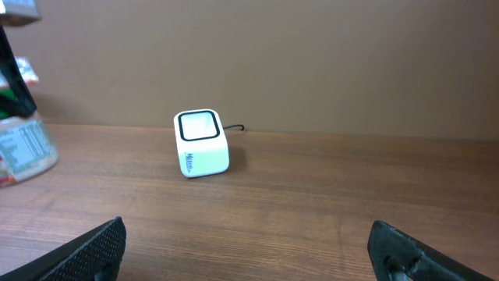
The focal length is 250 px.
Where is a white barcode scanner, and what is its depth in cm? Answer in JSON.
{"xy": [201, 140], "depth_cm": 45.4}
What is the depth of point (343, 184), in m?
0.432
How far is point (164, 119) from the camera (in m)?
0.670
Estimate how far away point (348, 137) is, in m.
0.595
